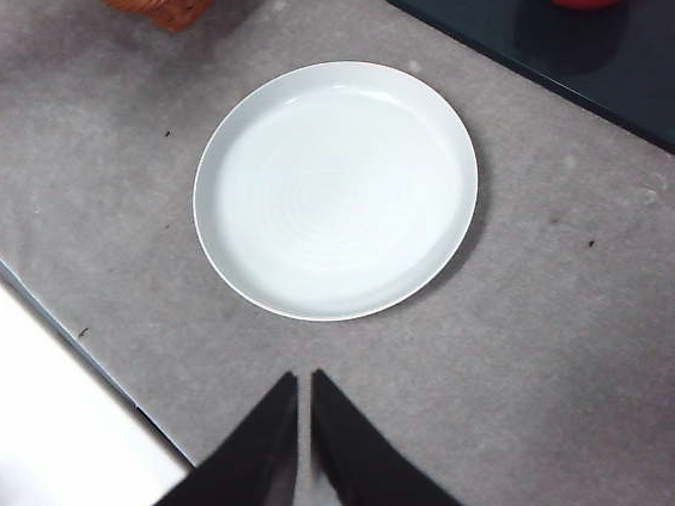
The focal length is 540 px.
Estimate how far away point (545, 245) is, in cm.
32.7
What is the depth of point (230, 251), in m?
0.360
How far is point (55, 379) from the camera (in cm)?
36.3
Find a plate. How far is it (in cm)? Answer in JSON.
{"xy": [335, 188], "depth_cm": 36.4}
